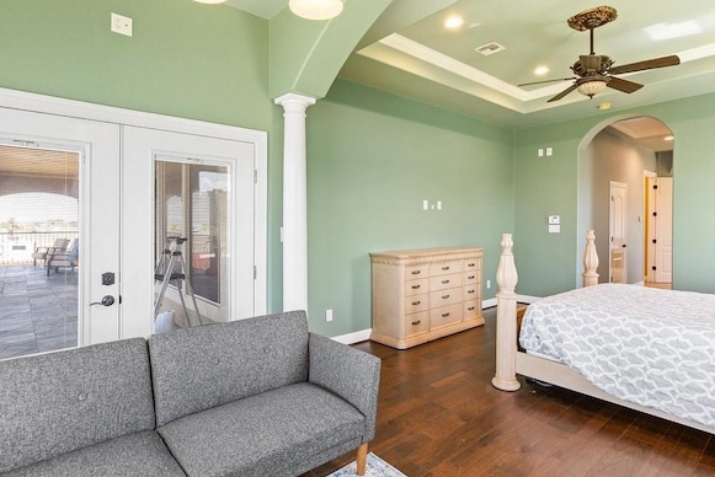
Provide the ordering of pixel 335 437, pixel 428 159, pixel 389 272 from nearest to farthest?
pixel 335 437 → pixel 389 272 → pixel 428 159

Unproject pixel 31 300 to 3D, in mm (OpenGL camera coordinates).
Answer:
(-1953, -372, -2459)

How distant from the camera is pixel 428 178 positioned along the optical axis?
535 centimetres

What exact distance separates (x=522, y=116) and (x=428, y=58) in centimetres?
228

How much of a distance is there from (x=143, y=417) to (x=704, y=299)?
4101mm

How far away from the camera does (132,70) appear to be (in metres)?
2.67

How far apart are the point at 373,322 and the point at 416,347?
1.83 feet

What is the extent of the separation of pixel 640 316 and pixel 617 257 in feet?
17.3

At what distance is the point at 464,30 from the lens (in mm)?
3656

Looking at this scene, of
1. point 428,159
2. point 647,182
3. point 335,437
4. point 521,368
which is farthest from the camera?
point 647,182

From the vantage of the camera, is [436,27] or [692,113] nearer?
[436,27]

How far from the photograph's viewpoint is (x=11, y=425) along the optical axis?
1613mm

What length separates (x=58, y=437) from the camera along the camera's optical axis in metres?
1.70

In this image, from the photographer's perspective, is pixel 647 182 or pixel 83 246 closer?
pixel 83 246

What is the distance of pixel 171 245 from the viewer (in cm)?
294

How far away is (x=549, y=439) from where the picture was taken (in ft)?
8.56

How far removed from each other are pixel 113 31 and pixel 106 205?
112 cm

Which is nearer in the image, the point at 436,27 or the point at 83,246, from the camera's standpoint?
the point at 83,246

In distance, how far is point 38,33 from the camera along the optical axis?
2.35m

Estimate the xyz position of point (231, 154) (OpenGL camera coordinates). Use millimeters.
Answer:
(-969, 652, -3154)

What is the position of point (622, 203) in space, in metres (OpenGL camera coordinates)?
(4.79, 0.64, -7.41)

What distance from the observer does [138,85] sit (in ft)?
8.88

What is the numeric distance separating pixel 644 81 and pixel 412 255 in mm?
3205
